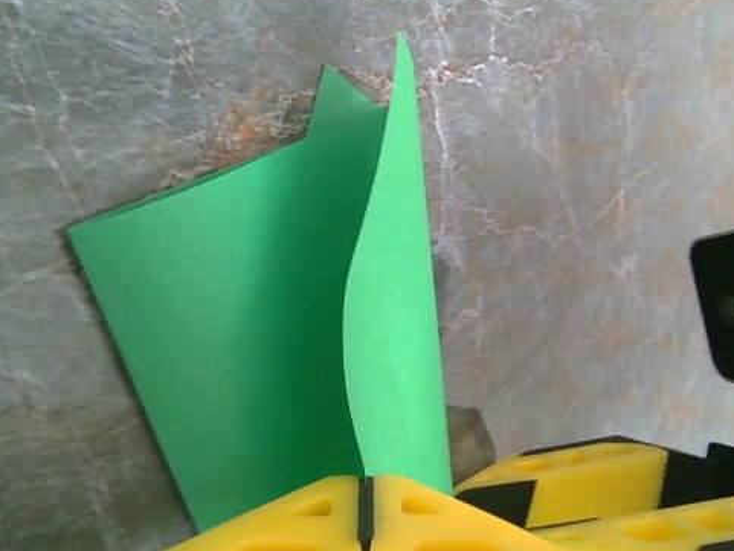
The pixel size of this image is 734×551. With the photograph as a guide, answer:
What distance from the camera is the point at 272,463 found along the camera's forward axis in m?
0.099

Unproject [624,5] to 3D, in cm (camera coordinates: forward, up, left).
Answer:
(25.7, 11.5, -11.0)

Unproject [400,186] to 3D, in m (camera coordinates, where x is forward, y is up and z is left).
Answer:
(0.103, 0.015, -0.006)

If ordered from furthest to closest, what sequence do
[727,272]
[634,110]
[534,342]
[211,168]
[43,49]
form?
[634,110] → [534,342] → [727,272] → [211,168] → [43,49]

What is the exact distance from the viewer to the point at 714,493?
157 millimetres

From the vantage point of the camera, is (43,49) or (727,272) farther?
(727,272)

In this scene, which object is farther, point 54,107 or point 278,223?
point 278,223

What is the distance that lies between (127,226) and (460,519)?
0.198 ft

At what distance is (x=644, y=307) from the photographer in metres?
0.282

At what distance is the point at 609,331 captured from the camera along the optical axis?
246 millimetres

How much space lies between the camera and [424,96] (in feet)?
0.477

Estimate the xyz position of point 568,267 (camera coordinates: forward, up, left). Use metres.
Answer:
(0.213, 0.003, -0.071)

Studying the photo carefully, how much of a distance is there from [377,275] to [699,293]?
0.116 metres

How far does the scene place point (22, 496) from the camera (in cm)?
7.7

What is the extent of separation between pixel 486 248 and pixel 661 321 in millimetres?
182

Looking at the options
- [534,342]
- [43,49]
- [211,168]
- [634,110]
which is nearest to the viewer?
[43,49]

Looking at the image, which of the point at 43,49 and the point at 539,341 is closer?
the point at 43,49

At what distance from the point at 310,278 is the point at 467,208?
0.228ft

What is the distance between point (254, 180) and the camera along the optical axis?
4.01 inches

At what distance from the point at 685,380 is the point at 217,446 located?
1.071ft

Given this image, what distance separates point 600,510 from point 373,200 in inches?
4.28

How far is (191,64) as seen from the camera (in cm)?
9.6

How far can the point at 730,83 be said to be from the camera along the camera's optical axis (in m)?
0.430
